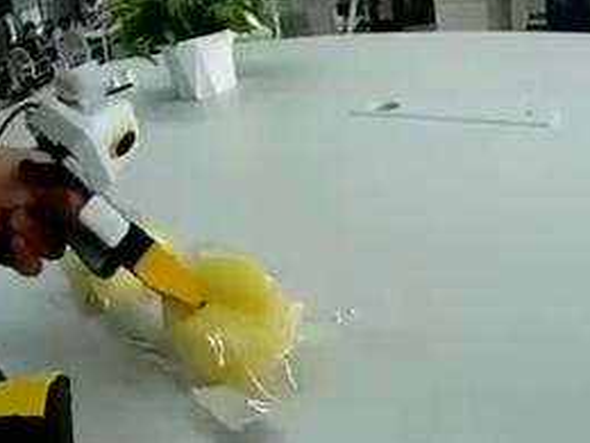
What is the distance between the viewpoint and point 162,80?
1.300 metres

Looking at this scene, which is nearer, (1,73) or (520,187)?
(520,187)

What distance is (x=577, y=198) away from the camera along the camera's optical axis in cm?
39.2

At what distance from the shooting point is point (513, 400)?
23.3 centimetres

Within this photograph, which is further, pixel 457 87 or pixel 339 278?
pixel 457 87

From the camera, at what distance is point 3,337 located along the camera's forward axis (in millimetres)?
372

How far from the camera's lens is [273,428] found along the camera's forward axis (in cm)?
25.7

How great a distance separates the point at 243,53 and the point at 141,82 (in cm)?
34.0

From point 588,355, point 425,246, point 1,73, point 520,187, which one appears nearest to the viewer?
point 588,355

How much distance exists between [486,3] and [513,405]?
322.5 cm

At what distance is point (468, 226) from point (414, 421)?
0.680ft

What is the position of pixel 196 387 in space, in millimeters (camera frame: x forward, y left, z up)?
(293, 65, -107)

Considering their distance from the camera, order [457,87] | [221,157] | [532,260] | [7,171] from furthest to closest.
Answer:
1. [457,87]
2. [221,157]
3. [532,260]
4. [7,171]

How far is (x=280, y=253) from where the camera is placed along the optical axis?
419 mm

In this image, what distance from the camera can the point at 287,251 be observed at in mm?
419

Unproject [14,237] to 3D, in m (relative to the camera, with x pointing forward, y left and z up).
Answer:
(0.293, 0.196, -0.016)

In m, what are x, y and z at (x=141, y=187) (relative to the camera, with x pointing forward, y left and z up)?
(0.622, 0.207, 0.042)

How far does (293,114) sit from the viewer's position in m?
0.769

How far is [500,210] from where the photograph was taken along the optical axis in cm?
40.5

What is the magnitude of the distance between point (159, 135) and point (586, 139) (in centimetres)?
67.8

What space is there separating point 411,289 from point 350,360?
8.0 centimetres

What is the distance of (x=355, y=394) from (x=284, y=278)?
0.447 ft
